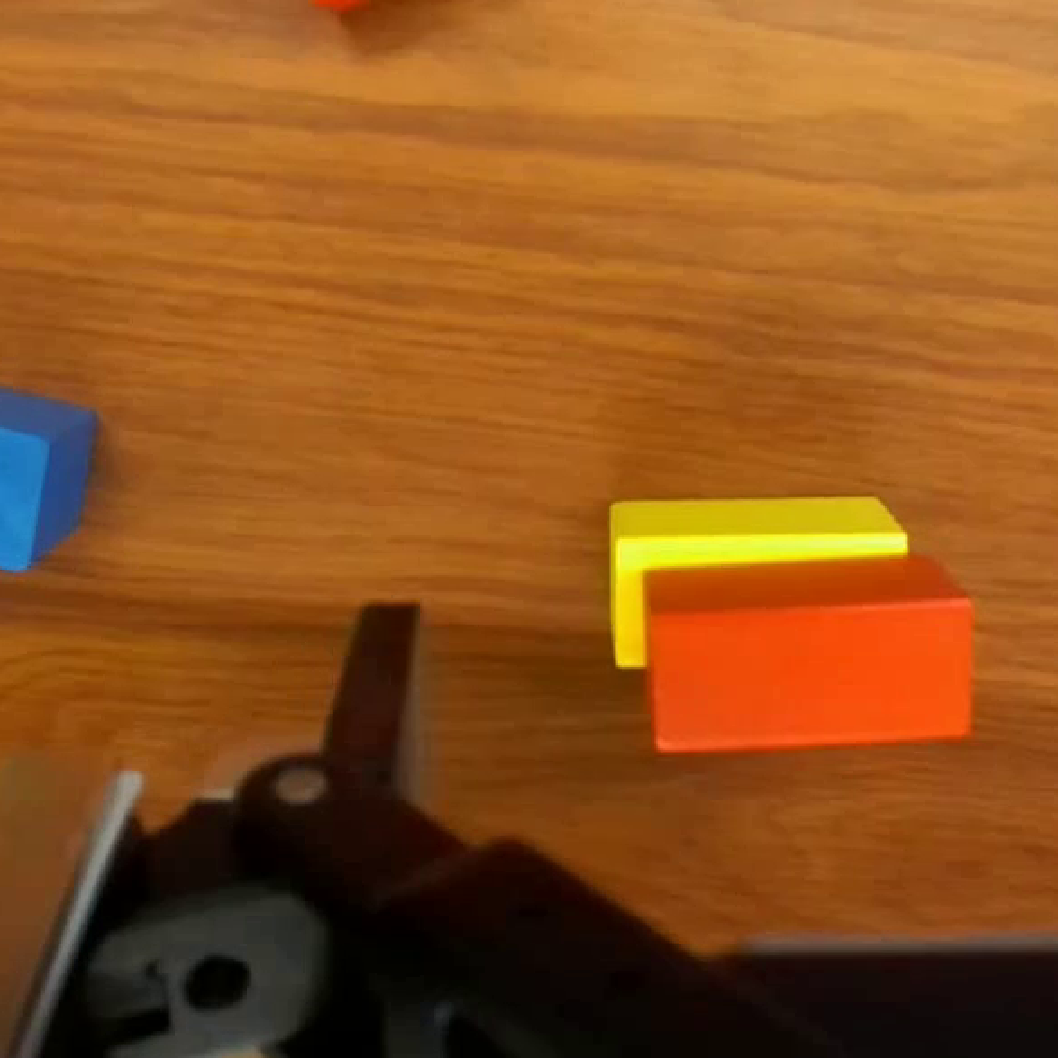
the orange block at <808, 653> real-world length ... 6.3 centimetres
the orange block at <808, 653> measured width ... 3.7 centimetres
